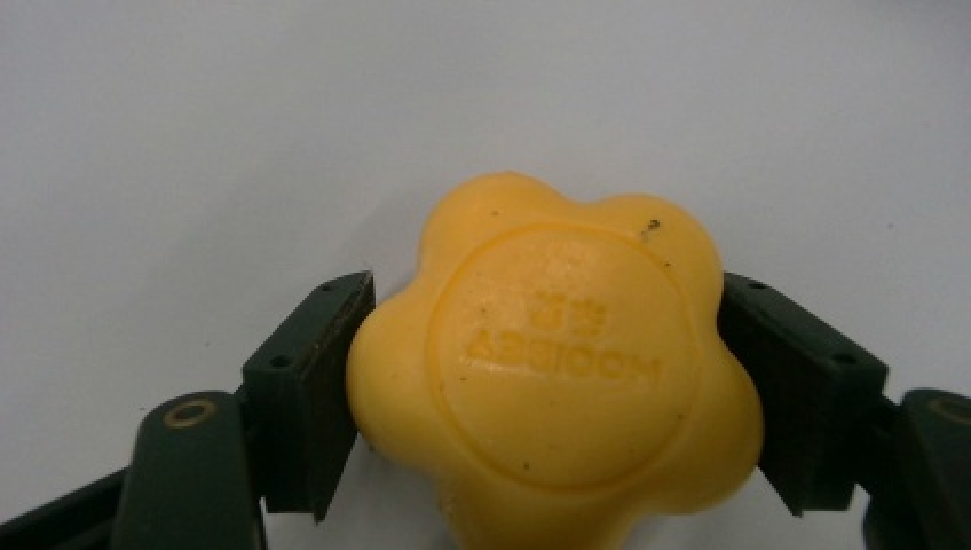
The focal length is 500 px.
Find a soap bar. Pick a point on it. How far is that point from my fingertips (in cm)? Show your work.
Where the fingertips would meet: at (530, 303), depth ≈ 11.2 cm
Soap bar: at (550, 386), depth ≈ 6.3 cm
Ahead = object depth − fingertip depth = 6.3 − 11.2 = -4.9 cm
Right of the fingertips ≈ -0.2 cm
Down from the fingertips ≈ 0.8 cm
Distance = √(ahead² + right² + down²) = √((-4.9)² + (-0.2)² + 0.8²) = 5.0 cm
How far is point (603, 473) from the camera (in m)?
0.061
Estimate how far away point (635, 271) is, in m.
0.066
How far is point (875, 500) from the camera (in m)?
0.064
